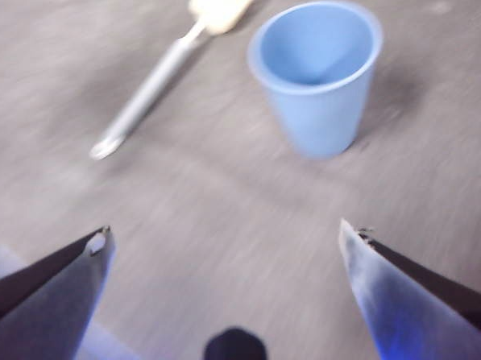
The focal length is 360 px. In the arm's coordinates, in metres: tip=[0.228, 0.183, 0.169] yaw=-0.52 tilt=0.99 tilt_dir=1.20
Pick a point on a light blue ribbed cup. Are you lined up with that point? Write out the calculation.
Light blue ribbed cup: pixel (313, 54)
Where the gripper would land if it went straight down: (277, 324)
Gap right in the image: about 0.050 m
Gap up in the image: about 0.175 m
Image right, in the arm's axes = (cos(yaw), sin(yaw)) = (cos(-0.52), sin(-0.52)) = (0.868, -0.497)
Image up, in the arm's axes = (-sin(yaw), cos(yaw)) = (0.497, 0.868)
Move = gap right * image right + gap up * image up = 0.050 * (0.868, -0.497) + 0.175 * (0.497, 0.868) = (0.130, 0.127) m
Target = tip + move = (0.228, 0.183) + (0.130, 0.127) = (0.358, 0.310) m
Distance to move = sqrt(0.130^2 + 0.127^2) = 0.182 m
Lined up (within 0.02 m)? 0.182 >= 0.02, so no
